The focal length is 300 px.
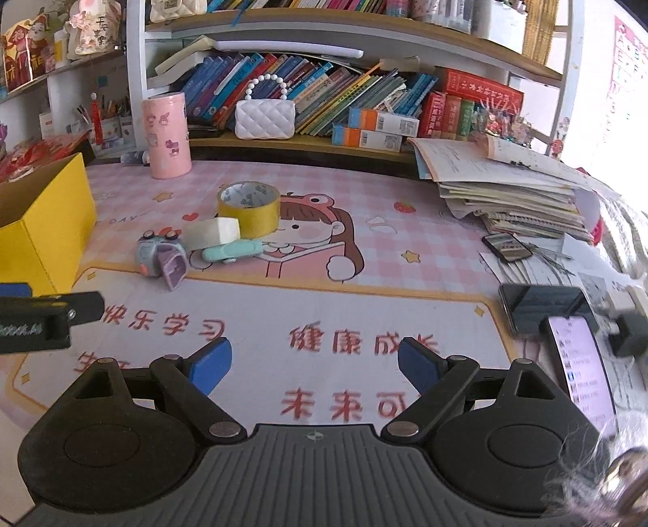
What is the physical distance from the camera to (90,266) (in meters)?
0.307

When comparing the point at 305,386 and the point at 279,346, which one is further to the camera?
the point at 279,346

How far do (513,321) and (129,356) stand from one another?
14.77 inches

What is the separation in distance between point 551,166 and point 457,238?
213mm

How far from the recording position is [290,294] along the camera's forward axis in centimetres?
29.9

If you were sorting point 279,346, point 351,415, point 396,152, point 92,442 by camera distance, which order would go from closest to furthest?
point 92,442 < point 351,415 < point 279,346 < point 396,152

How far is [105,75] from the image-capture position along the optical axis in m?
0.686

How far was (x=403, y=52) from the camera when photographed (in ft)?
1.849

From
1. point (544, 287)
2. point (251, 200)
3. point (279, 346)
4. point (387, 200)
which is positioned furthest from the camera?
point (387, 200)

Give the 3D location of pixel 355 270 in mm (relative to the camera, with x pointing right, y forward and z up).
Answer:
(47, 335, 0)

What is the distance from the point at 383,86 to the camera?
1.774 ft

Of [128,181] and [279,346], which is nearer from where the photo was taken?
[279,346]

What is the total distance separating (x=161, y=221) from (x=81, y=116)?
71.2 centimetres

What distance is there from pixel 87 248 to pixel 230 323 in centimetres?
26.1

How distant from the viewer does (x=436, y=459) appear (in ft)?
0.152

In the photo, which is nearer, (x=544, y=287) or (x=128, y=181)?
(x=544, y=287)

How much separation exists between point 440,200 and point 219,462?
0.544 metres

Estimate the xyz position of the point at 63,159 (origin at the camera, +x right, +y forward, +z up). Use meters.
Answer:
(-0.368, 0.309, 0.162)

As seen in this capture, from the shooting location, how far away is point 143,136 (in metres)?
0.562

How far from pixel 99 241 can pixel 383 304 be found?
381mm

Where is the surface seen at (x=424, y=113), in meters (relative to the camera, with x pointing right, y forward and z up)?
(0.239, 0.559, 0.335)

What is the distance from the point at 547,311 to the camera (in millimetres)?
264

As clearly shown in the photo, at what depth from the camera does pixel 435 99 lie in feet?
1.751
